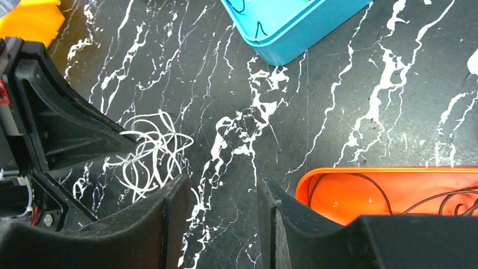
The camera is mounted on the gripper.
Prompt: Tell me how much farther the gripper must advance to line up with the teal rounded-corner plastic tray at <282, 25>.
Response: Roughly 13.0 cm.

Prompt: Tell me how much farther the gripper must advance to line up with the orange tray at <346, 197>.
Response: Roughly 3.4 cm.

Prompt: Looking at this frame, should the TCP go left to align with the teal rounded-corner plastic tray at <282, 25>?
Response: Nope.

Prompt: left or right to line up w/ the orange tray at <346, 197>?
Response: Right.

